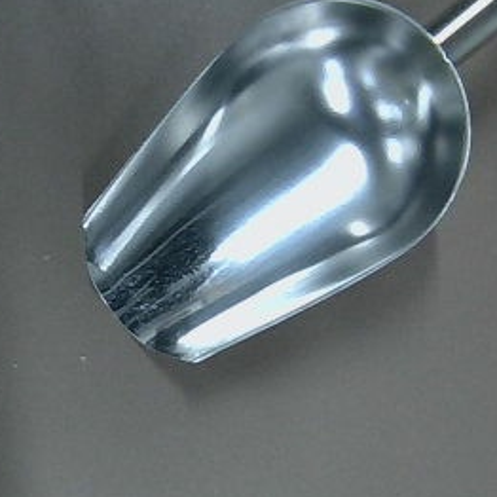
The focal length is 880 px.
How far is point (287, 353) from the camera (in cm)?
34.8
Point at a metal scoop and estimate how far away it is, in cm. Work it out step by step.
Position in the image: (310, 156)
Edges: (292, 5), (456, 184)
Size in the image = √((456 − 292)² + (184 − 5)²) = 243 px
Actual size ≈ 8.6 cm
Depth = focal length × actual size ÷ size in the image = 880 × 8.6 ÷ 243 = 31.1 cm
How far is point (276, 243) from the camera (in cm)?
32.8
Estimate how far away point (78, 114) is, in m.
0.349
